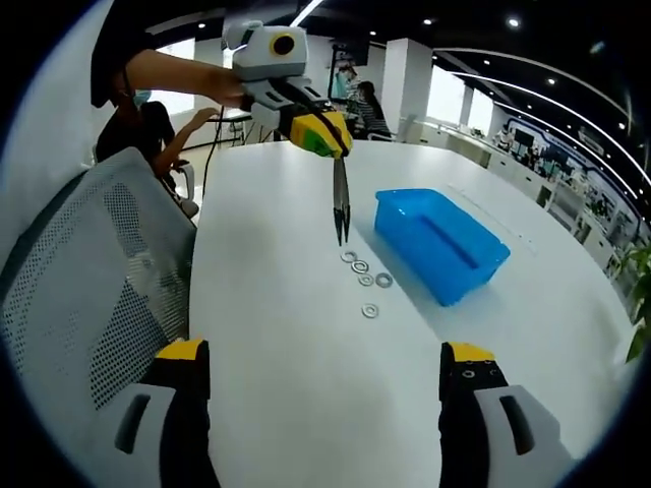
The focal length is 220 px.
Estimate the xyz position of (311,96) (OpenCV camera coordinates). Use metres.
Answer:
(-0.015, -0.150, 0.174)

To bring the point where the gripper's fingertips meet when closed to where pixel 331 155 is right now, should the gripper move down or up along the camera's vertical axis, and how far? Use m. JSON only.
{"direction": "up", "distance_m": 0.136}

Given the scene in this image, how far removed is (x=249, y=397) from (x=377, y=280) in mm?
168

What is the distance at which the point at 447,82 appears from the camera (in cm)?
332.3

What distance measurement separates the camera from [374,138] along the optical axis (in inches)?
78.30

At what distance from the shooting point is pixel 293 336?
168 mm

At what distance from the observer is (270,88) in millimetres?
163

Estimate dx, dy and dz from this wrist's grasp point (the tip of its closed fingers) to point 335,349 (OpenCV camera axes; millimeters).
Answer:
(3, 20, 36)

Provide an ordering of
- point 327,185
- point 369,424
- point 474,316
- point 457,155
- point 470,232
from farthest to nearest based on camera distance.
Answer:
1. point 457,155
2. point 327,185
3. point 470,232
4. point 474,316
5. point 369,424

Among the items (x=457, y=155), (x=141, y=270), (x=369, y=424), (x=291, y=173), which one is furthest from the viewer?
(x=457, y=155)

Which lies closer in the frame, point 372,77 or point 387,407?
point 387,407

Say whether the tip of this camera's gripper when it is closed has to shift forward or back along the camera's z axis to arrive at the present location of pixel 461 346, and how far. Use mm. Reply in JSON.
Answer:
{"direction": "back", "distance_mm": 37}

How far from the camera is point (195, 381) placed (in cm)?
6.3

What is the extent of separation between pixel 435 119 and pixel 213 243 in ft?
17.713

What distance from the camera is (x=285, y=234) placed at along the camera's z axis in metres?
0.273

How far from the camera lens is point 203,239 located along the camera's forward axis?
25.2 cm

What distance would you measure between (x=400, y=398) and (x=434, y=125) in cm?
374.0

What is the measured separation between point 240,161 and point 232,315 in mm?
465

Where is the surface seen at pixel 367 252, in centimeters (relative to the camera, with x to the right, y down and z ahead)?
(5.0, 0.5, 25.8)

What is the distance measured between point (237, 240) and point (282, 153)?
40.9cm

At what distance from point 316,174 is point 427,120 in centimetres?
483.5

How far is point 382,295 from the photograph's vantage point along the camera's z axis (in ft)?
0.683

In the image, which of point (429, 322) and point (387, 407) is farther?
point (429, 322)

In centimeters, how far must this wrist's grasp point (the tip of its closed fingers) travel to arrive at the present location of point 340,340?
4.6

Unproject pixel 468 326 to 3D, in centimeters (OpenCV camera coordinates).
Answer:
(14.7, 8.2, 17.7)

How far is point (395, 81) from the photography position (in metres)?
3.072

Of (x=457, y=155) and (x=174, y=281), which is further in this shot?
(x=457, y=155)
